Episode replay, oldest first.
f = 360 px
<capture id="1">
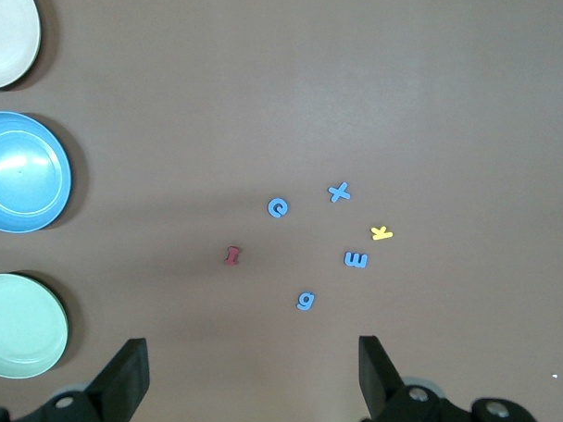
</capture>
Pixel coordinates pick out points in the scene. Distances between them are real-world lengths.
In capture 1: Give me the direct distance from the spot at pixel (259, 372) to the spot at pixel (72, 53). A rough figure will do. 632 mm
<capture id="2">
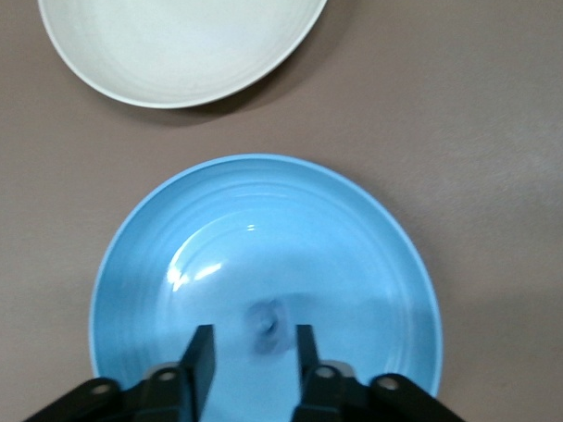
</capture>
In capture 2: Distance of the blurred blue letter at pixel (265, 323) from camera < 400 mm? yes
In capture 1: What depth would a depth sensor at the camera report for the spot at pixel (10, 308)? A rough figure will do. 632 mm
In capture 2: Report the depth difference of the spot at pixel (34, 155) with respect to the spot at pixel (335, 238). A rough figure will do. 52 mm
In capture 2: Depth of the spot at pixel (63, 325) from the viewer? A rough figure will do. 246 mm
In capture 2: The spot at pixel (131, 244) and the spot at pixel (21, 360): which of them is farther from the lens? the spot at pixel (21, 360)
